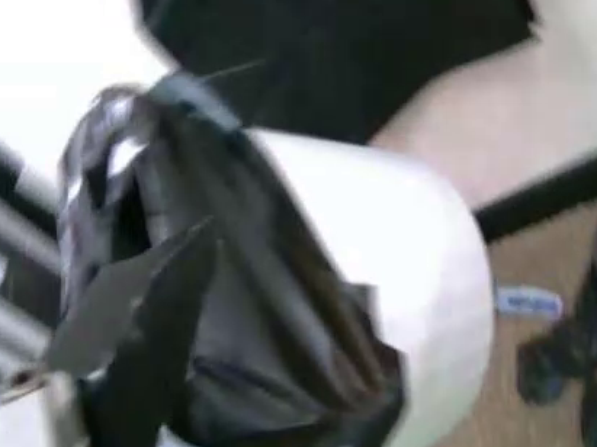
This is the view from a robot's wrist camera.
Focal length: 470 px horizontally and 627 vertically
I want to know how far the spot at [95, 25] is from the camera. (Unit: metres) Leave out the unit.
0.612
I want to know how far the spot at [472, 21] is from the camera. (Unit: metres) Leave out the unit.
0.401
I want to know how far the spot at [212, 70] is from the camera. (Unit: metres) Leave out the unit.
0.499
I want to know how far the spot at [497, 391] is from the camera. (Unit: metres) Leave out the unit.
0.525
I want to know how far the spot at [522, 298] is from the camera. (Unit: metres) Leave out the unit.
0.550
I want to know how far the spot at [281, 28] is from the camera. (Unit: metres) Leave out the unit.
0.466
